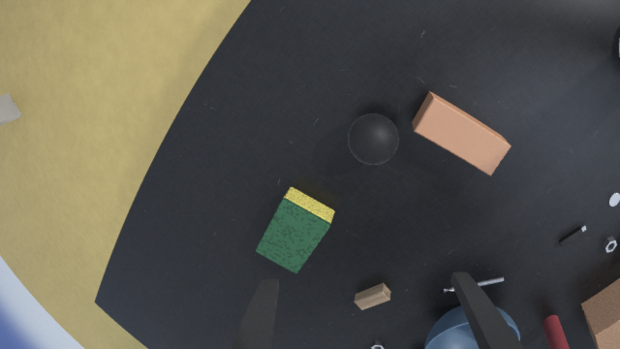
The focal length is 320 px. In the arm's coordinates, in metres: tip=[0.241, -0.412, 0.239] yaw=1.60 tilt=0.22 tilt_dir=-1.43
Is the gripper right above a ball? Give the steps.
Ball: pixel (373, 139)
Going straight down, the gripper lands at: (383, 151)
Offset right in the image ≈ -0.010 m
Offset up in the image ≈ 0.011 m
Image right, in the arm's axes = (cos(yaw), sin(yaw)) = (cos(1.60), sin(1.60)) = (-0.029, 1.000)
Image up, in the arm's axes = (-sin(yaw), cos(yaw)) = (-1.000, -0.029)
Move = offset right × image right + offset up × image up = -0.010 × (-0.029, 1.000) + 0.011 × (-1.000, -0.029) = (-0.011, -0.010) m
New position = tip + move = (0.241, -0.412) + (-0.011, -0.010) = (0.230, -0.422) m
Length of the move = √((-0.011)² + (-0.010)²) = 0.015 m
Lined up (within 0.02 m)? 0.015 < 0.02, so yes
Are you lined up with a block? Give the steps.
Block: pixel (460, 134)
Going straight down, the gripper lands at: (383, 151)
Offset right in the image ≈ 0.072 m
Offset up in the image ≈ 0.019 m
Image right, in the arm's axes = (cos(yaw), sin(yaw)) = (cos(1.60), sin(1.60)) = (-0.029, 1.000)
Image up, in the arm's axes = (-sin(yaw), cos(yaw)) = (-1.000, -0.029)
Move = offset right × image right + offset up × image up = 0.072 × (-0.029, 1.000) + 0.019 × (-1.000, -0.029) = (-0.021, 0.071) m
New position = tip + move = (0.241, -0.412) + (-0.021, 0.071) = (0.220, -0.341) m
Length of the move = √((-0.021)² + 0.071²) = 0.074 m
Lined up (within 0.02 m)? 0.074 ≥ 0.02, so no
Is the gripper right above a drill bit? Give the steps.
Drill bit: pixel (481, 283)
Going straight down, the gripper lands at: (383, 151)
Offset right in the image ≈ 0.156 m
Offset up in the image ≈ -0.191 m
Image right, in the arm's axes = (cos(yaw), sin(yaw)) = (cos(1.60), sin(1.60)) = (-0.029, 1.000)
Image up, in the arm's axes = (-sin(yaw), cos(yaw)) = (-1.000, -0.029)
Move = offset right × image right + offset up × image up = 0.156 × (-0.029, 1.000) + (-0.191) × (-1.000, -0.029) = (0.186, 0.162) m
New position = tip + move = (0.241, -0.412) + (0.186, 0.162) = (0.427, -0.250) m
Length of the move = √(0.186² + 0.162²) = 0.247 m
Lined up (within 0.02 m)? 0.247 ≥ 0.02, so no
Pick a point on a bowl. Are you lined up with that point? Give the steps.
Bowl: pixel (460, 333)
Going straight down, the gripper lands at: (383, 151)
Offset right in the image ≈ 0.159 m
Offset up in the image ≈ -0.305 m
Image right, in the arm's axes = (cos(yaw), sin(yaw)) = (cos(1.60), sin(1.60)) = (-0.029, 1.000)
Image up, in the arm's axes = (-sin(yaw), cos(yaw)) = (-1.000, -0.029)
Move = offset right × image right + offset up × image up = 0.159 × (-0.029, 1.000) + (-0.305) × (-1.000, -0.029) = (0.300, 0.168) m
New position = tip + move = (0.241, -0.412) + (0.300, 0.168) = (0.541, -0.244) m
Length of the move = √(0.300² + 0.168²) = 0.344 m
Lined up (within 0.02 m)? 0.344 ≥ 0.02, so no
